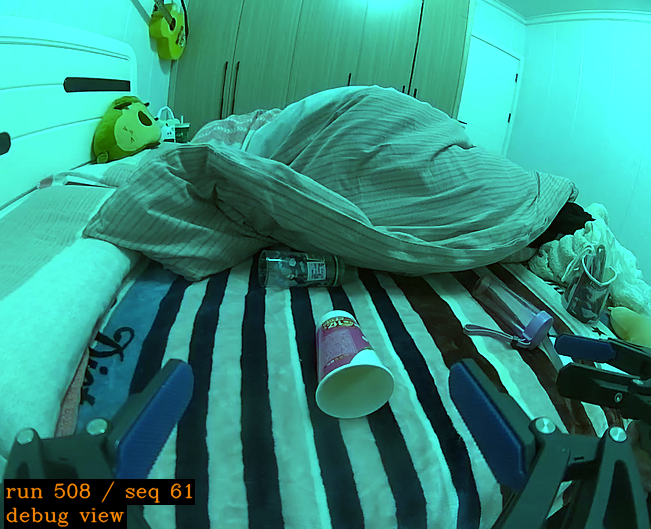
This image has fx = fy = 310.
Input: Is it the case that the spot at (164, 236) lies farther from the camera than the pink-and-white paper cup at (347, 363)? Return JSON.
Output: {"value": true}
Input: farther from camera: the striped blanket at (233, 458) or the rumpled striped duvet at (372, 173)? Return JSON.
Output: {"value": "rumpled striped duvet"}
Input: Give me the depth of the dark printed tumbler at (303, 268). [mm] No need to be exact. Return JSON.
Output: {"value_mm": 515}
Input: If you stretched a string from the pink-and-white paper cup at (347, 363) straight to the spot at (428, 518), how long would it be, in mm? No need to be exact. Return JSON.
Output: {"value_mm": 189}
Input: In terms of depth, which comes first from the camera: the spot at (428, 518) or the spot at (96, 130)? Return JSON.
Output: {"value": "spot at (428, 518)"}
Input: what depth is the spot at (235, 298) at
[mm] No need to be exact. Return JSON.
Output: {"value_mm": 465}
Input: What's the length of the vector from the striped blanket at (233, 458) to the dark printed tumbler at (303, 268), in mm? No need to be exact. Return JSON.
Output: {"value_mm": 333}
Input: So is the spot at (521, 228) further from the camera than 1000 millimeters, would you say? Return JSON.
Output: {"value": false}
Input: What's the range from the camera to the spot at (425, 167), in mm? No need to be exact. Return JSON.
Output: {"value_mm": 563}
